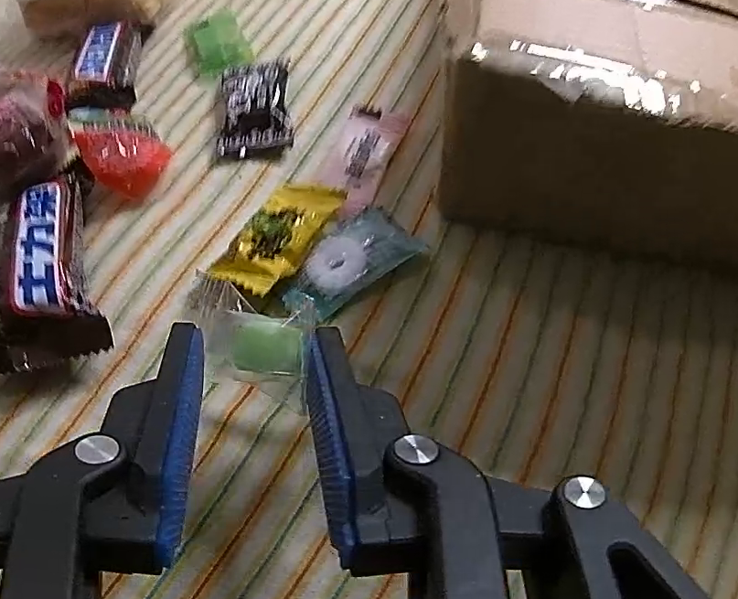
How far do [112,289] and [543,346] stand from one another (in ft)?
0.430

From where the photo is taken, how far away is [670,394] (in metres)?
0.147

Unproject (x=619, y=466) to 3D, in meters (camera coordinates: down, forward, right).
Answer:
(0.047, 0.137, 0.069)

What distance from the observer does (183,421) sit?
89 millimetres

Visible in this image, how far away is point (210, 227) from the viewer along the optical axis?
177mm

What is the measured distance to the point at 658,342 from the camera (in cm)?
15.5

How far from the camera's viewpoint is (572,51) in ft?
0.698

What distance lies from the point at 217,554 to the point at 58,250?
3.85 inches

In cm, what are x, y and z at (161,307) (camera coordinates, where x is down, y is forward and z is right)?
(0.3, 16.1, -6.1)

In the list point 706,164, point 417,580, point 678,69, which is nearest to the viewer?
point 417,580

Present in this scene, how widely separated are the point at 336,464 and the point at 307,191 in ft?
0.375

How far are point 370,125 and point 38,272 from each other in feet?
0.403

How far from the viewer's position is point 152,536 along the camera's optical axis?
68mm

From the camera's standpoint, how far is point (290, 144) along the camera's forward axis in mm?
191

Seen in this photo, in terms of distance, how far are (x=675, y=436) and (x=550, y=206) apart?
7.7 centimetres

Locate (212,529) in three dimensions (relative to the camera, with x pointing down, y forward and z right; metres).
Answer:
(0.059, 0.131, -0.036)

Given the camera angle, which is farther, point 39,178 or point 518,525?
point 39,178

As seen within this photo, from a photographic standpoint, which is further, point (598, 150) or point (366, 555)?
point (598, 150)

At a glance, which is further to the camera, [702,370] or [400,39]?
[400,39]

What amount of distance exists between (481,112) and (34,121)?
14.3 centimetres

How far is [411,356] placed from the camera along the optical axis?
15.5 cm

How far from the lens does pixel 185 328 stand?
4.49 inches

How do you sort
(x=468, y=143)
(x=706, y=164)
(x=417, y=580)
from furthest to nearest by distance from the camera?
1. (x=468, y=143)
2. (x=706, y=164)
3. (x=417, y=580)
